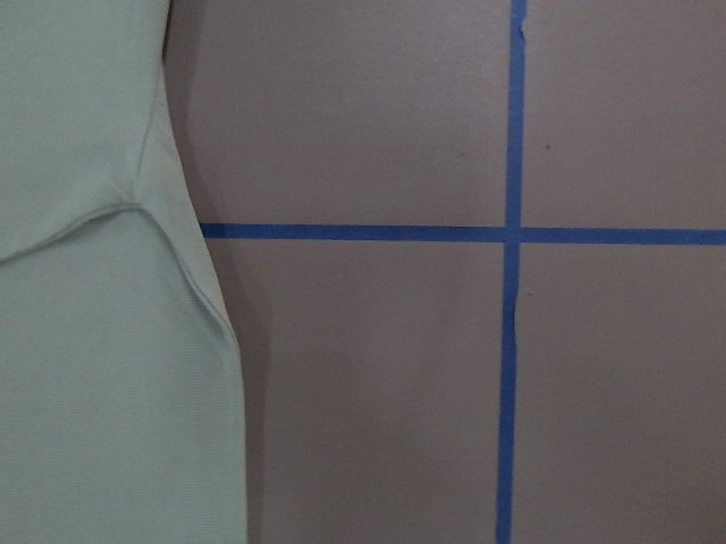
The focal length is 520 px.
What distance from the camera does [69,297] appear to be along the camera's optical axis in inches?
13.55

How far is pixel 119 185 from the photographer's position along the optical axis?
0.337 metres

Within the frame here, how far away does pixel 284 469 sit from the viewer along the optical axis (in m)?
0.339

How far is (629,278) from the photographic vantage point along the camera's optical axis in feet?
1.092

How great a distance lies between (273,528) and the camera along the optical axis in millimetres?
339

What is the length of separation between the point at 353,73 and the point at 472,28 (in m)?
0.082

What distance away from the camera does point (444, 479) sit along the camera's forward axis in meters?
0.335

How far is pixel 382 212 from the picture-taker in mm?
341

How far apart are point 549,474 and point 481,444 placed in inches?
1.83

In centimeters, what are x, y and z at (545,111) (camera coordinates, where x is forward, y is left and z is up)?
(33.7, -11.6, 10.2)

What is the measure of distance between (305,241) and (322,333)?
0.061 m

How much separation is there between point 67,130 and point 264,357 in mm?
198

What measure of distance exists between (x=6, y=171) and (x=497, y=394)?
0.354 metres

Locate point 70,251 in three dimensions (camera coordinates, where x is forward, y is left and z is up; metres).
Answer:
(0.344, 0.193, 0.013)

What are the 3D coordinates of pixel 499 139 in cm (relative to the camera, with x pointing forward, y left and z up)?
(33.8, -8.7, 8.4)

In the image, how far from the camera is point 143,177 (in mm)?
336

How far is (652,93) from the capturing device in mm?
334

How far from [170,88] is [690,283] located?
359 mm
